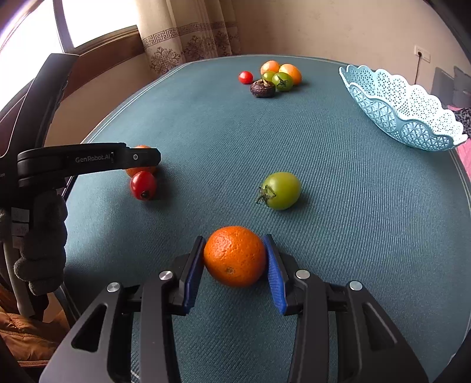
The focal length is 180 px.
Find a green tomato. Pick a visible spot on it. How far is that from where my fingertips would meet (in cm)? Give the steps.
Where the fingertips would meet: at (235, 244), depth ≈ 12.9 cm
Green tomato: at (280, 190), depth ≈ 12.2 cm
Ahead = object depth - fingertip depth = 12.2 - 12.9 = -0.7 cm
Right of the fingertips ≈ 3.1 cm
Down from the fingertips ≈ -3.9 cm
Straight-line distance = √(ahead² + right² + down²) = √((-0.7)² + 3.1² + (-3.9)²) = 5.0 cm
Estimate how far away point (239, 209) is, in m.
0.15
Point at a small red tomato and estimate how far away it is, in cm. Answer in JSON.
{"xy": [143, 185], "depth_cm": 15.6}
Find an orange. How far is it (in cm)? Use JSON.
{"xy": [234, 257], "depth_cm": 9.1}
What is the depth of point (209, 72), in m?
0.38
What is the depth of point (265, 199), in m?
0.13
